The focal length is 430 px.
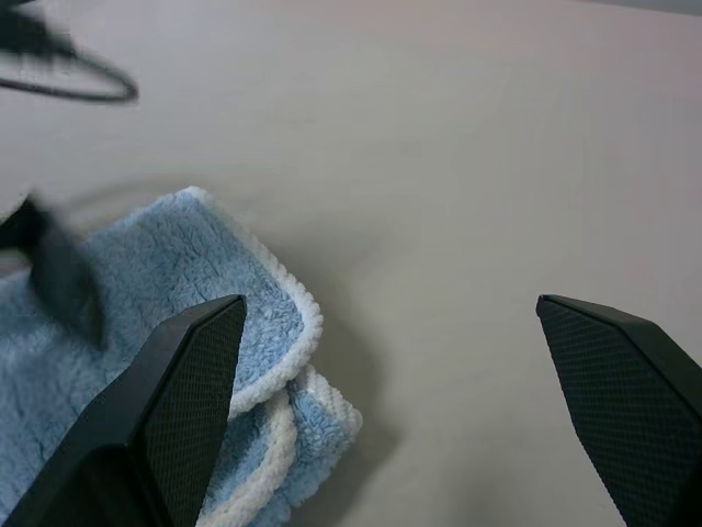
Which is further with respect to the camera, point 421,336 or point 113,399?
point 421,336

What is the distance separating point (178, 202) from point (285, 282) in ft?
0.210

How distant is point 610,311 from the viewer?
82 mm

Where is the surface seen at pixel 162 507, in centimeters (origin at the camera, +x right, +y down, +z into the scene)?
(-2.6, 3.4, 6.0)

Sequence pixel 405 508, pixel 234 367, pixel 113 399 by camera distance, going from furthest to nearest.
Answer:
pixel 405 508 > pixel 234 367 > pixel 113 399

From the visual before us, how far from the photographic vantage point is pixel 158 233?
0.193m

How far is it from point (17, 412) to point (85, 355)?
28mm

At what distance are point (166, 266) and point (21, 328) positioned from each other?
5.9 centimetres

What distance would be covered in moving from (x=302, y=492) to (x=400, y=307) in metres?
0.089

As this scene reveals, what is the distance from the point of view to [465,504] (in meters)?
0.142

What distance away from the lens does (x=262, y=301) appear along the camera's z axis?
18.4 cm

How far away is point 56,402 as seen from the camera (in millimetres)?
160

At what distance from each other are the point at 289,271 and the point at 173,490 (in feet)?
0.506

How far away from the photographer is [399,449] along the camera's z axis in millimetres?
159

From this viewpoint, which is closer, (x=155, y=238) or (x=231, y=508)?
(x=231, y=508)

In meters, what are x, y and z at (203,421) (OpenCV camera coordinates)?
(-0.024, 0.027, 0.075)

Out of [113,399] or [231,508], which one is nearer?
[113,399]

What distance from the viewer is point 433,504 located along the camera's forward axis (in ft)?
0.475

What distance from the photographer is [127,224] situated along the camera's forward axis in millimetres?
191

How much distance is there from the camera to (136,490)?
0.057 m

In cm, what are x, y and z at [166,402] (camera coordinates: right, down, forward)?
(-2.5, 2.0, 6.2)

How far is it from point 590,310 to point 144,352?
8.2 centimetres

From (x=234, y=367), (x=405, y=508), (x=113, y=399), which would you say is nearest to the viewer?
(x=113, y=399)
